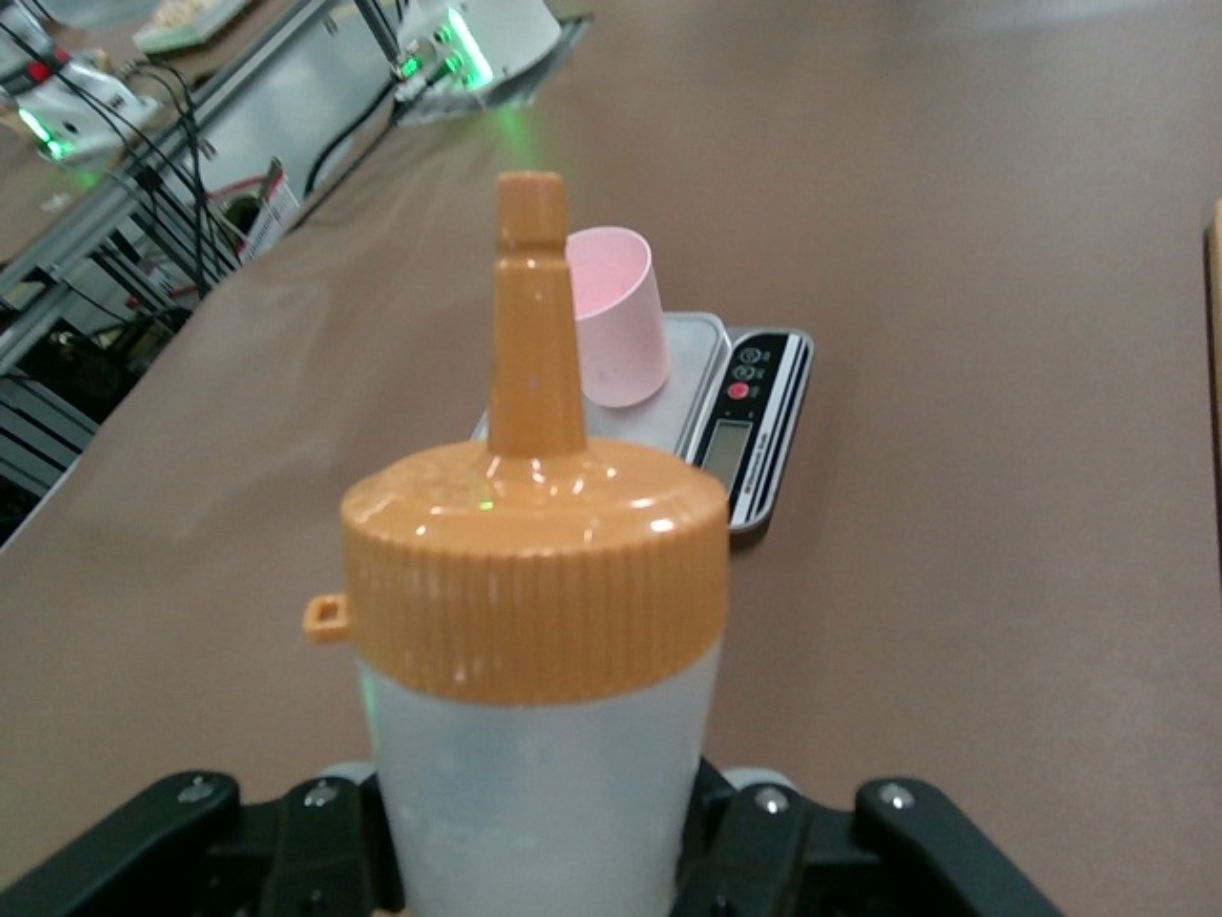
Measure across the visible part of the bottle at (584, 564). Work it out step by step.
Real size ≈ 4.8 cm
Opposite edges: (343, 517), (727, 592)
Size in pixels = sqrt((727 - 343)^2 + (592 - 517)^2) = 391 px
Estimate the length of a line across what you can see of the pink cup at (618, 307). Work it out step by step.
Real size ≈ 10.0 cm
Opposite edges: (609, 228), (629, 404)
Size in pixels = sqrt((629 - 609)^2 + (404 - 228)^2) = 177 px
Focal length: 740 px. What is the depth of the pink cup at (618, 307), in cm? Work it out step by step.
Depth = focal length * real size / size in pixels = 740 * 10.0 / 177 = 41.8 cm
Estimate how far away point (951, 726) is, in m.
0.319
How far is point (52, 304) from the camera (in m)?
1.266
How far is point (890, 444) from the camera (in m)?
0.412
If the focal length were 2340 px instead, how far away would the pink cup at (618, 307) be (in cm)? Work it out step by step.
Depth = focal length * real size / size in pixels = 2340 * 10.0 / 177 = 132.2 cm
